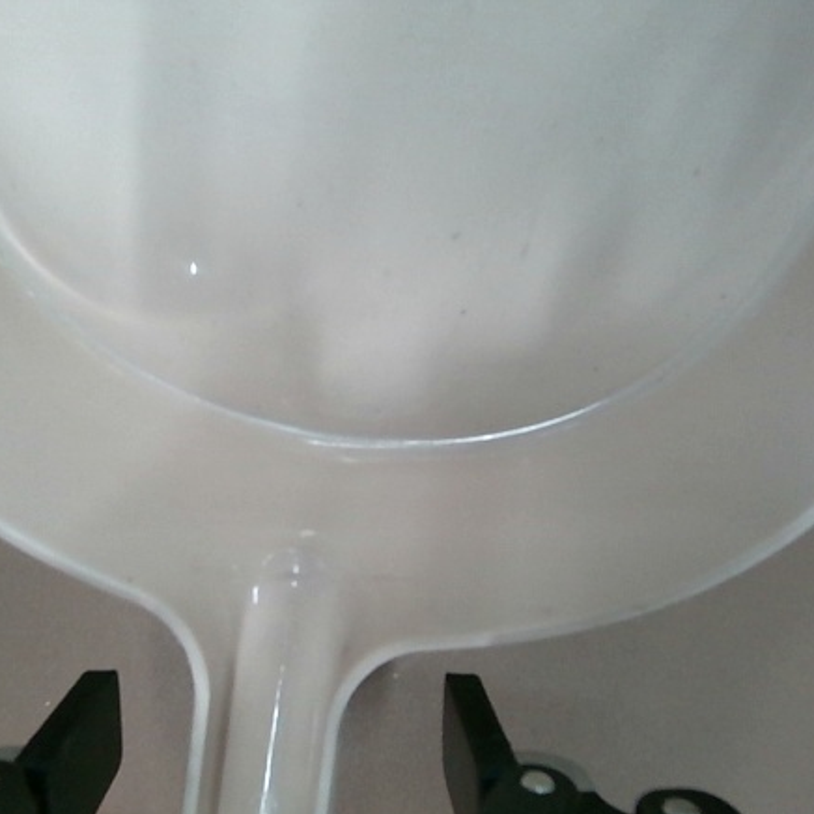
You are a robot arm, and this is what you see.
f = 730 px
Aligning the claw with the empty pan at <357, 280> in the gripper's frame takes 2 cm to the right and 10 cm up.
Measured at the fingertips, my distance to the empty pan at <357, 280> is 10 cm.
